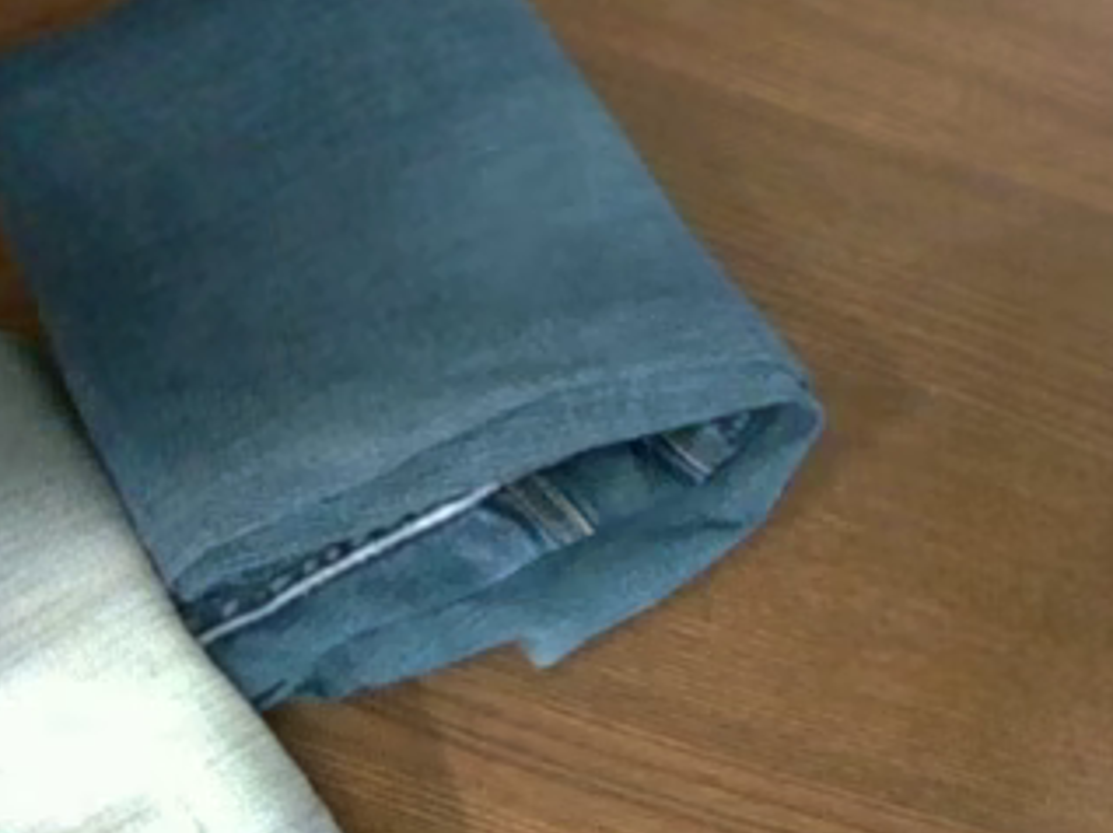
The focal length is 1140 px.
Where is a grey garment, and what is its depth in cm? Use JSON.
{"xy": [449, 411], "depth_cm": 30.4}
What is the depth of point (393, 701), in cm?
34.1
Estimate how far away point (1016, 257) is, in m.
0.421
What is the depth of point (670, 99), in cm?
43.5
